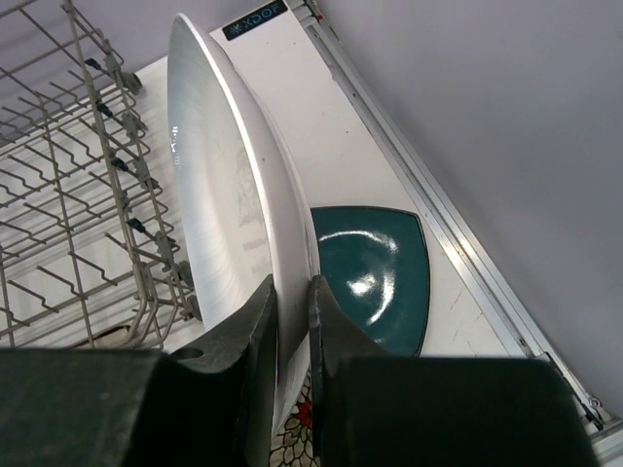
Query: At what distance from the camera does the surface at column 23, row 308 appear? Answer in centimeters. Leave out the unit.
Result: 53.5
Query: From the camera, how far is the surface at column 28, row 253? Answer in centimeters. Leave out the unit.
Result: 56.0
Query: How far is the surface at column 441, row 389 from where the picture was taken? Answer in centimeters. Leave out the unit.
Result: 3.2
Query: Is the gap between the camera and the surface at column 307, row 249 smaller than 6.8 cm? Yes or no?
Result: no
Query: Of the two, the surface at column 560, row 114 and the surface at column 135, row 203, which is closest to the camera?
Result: surface at column 560, row 114
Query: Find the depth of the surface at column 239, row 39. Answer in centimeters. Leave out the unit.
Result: 61.3
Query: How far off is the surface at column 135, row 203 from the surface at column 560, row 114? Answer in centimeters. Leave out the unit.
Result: 49.8
